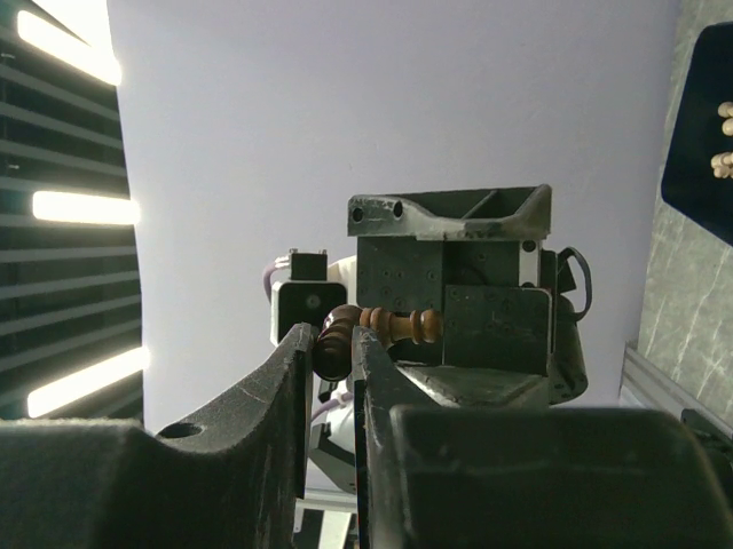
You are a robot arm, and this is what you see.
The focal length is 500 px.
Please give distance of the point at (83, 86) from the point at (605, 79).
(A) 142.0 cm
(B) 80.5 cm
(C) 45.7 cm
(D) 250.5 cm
(D)
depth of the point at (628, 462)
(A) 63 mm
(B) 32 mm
(B)
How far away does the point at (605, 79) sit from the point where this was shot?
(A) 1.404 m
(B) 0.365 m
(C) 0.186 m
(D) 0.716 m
(D)
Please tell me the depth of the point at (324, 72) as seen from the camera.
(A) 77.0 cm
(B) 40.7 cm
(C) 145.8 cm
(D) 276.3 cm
(A)
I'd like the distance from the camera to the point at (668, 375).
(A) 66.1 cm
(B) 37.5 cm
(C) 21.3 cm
(A)
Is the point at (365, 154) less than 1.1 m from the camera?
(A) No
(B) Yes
(B)
